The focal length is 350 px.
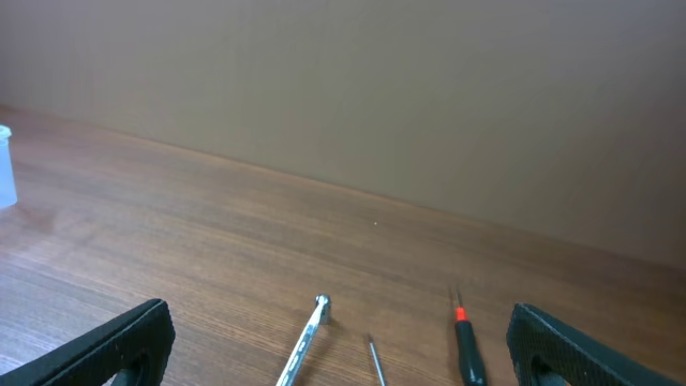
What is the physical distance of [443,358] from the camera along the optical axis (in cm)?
33.1

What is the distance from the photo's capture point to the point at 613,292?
1.560 feet

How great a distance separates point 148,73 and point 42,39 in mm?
247

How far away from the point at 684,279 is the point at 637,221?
0.108 meters

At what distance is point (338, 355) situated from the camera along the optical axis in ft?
1.038

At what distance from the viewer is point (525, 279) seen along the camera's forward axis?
1.549 feet

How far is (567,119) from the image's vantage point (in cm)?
52.0

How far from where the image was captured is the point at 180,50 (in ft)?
2.073

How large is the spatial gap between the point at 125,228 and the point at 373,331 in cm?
32.9

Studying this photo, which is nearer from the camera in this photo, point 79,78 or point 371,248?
point 371,248

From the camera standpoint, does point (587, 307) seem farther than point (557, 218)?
No

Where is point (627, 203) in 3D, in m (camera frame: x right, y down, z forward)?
(0.456, 0.018, 0.546)

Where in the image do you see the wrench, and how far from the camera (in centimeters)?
(303, 343), 29.8 centimeters

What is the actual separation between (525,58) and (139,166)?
0.646 m

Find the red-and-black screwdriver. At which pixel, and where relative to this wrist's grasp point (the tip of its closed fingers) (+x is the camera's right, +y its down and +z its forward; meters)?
(466, 342), offset (0.122, 0.110, 0.238)

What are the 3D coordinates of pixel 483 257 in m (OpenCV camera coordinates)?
(0.210, 0.096, 0.504)

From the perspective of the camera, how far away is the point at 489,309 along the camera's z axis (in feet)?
1.330

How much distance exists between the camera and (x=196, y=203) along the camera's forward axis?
0.519 metres

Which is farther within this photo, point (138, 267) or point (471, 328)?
point (138, 267)
